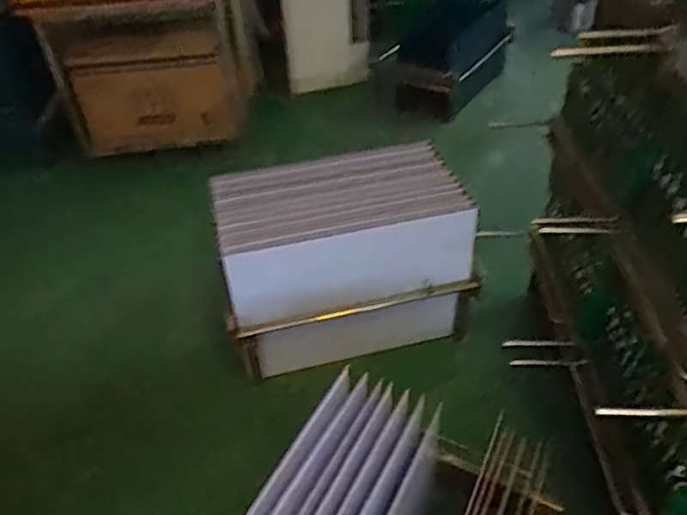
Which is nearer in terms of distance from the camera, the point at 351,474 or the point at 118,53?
the point at 351,474

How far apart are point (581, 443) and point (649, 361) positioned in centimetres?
44.8

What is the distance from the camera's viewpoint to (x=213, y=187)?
1.531 m

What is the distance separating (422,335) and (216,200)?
0.651 m

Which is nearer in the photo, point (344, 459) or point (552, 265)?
point (344, 459)

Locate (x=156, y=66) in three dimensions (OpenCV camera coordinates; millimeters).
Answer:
(-797, -816, 2552)

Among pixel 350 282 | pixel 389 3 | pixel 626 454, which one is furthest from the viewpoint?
pixel 389 3

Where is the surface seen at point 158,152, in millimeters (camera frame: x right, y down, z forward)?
(-866, -492, 2798)

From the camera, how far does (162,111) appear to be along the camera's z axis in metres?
2.656

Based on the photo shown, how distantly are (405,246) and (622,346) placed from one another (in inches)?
19.81

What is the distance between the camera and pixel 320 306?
147.1 cm

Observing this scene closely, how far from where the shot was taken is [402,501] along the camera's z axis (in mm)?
872

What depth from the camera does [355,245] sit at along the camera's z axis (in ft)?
4.536

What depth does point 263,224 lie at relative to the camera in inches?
58.44

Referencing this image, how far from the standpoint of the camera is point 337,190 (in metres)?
1.511

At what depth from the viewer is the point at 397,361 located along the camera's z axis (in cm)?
166.6

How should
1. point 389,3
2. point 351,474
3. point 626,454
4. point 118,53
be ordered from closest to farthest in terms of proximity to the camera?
point 351,474, point 626,454, point 118,53, point 389,3

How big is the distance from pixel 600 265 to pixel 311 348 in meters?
0.725

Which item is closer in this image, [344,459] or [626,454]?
[344,459]

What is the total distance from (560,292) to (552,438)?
0.354 metres

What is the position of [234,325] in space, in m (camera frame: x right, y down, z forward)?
(-0.267, 0.168, 1.467)

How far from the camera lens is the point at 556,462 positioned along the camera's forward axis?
1.415 m

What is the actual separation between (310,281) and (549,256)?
2.118 ft
